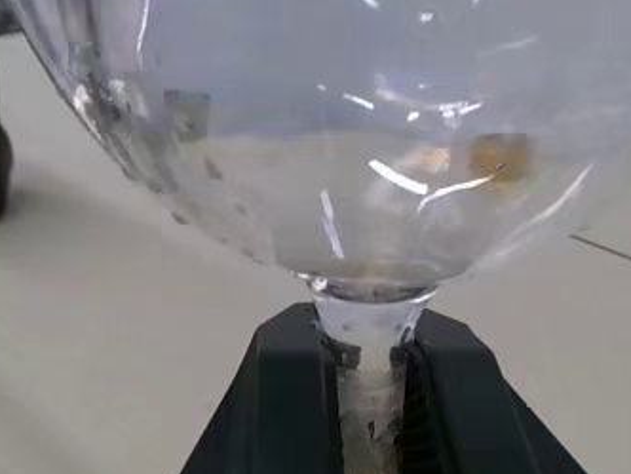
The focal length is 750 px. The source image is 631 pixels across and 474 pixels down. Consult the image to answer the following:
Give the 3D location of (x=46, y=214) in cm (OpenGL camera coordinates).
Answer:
(-12.6, 1.1, -34.3)

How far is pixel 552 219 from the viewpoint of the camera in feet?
0.25

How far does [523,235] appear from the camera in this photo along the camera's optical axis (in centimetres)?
7.5

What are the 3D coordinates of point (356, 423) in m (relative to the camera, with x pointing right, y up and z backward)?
(0.004, -0.020, -0.081)

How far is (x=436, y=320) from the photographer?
87 mm

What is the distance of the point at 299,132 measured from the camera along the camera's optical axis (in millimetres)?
70

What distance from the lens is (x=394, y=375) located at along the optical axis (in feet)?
0.27

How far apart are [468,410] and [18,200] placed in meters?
0.33

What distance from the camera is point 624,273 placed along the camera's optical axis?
0.29 meters

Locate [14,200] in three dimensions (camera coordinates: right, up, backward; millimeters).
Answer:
(-146, 17, -355)

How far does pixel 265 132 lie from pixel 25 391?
7.21 inches

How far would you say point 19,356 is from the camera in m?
0.24

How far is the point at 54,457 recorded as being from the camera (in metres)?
0.20

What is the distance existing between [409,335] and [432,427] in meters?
0.01

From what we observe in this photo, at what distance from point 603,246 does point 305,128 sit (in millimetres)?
267

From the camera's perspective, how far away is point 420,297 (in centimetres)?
8.0
